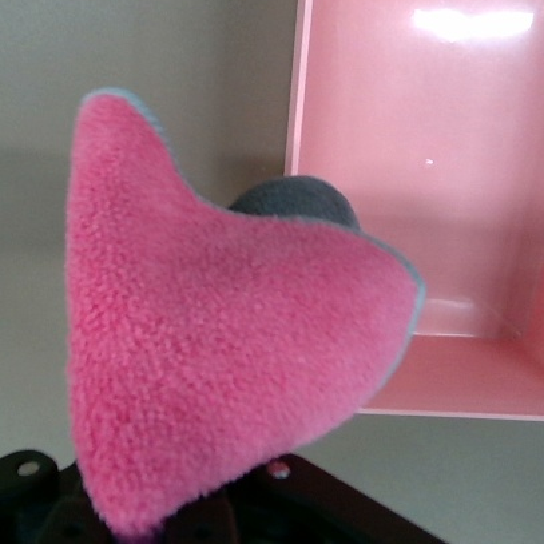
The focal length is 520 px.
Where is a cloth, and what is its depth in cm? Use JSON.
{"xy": [215, 342], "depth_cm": 11.1}
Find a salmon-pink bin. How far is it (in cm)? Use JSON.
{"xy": [472, 171], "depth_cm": 41.0}
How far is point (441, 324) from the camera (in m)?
0.45
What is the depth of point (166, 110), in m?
0.40
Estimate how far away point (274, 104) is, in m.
0.40
